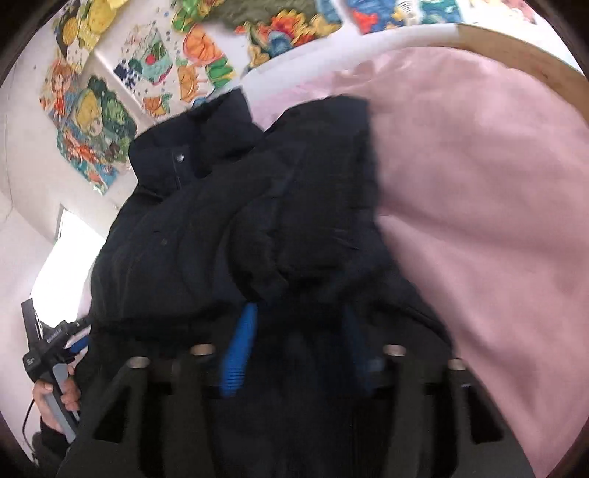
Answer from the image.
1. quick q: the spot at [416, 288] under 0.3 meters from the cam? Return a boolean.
true
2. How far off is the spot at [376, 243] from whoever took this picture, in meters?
0.14 meters
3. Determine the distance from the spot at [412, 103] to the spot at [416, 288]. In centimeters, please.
18 centimeters
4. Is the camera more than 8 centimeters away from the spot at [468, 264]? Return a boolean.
true
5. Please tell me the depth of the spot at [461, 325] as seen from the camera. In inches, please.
4 inches
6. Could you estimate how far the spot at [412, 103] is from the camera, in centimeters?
17 centimeters
